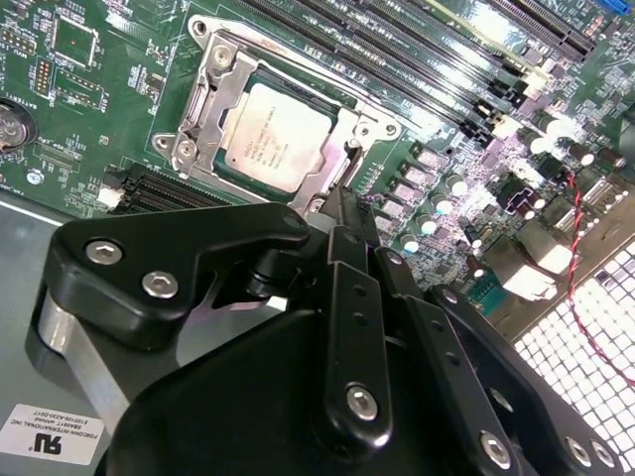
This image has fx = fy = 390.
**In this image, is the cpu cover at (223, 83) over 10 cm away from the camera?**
Yes.

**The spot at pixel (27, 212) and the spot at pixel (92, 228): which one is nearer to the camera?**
The spot at pixel (92, 228).

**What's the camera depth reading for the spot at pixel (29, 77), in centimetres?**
17.1 cm.

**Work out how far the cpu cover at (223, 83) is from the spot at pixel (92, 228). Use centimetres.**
11.2 cm.

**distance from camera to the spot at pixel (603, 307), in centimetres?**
18.1 cm.

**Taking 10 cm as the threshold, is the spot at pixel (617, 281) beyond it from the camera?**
Yes.

